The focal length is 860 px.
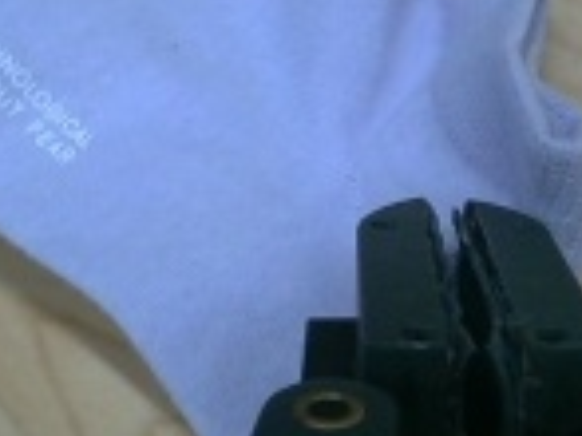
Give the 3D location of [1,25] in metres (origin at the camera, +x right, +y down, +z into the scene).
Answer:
(-0.048, -0.033, 0.151)

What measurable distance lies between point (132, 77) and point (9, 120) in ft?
0.068

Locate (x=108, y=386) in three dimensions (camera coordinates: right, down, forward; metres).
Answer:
(-0.027, 0.026, 0.134)

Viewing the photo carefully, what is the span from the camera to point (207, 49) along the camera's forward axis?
0.148m

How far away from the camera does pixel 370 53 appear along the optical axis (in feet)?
0.448

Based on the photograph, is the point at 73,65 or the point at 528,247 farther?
the point at 73,65

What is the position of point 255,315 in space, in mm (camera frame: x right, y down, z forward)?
(-4, 13, 116)

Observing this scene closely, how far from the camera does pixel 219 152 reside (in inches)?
5.25

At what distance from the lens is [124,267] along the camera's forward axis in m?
0.124

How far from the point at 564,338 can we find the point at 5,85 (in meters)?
0.106

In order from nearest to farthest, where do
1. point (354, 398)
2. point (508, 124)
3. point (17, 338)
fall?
point (354, 398) → point (508, 124) → point (17, 338)

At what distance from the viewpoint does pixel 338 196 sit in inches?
4.84

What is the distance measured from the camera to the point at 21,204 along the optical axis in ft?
0.441

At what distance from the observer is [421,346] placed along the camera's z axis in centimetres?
7.6

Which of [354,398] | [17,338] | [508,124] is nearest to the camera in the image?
[354,398]

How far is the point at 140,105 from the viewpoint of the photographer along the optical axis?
143mm

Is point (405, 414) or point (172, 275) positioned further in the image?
point (172, 275)

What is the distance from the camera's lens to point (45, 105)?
0.145 metres

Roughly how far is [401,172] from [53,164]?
0.055 metres

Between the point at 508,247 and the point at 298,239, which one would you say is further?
the point at 298,239

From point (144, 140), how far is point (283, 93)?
0.023 m

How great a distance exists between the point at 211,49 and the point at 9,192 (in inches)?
1.58

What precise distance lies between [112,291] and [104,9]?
0.058 metres
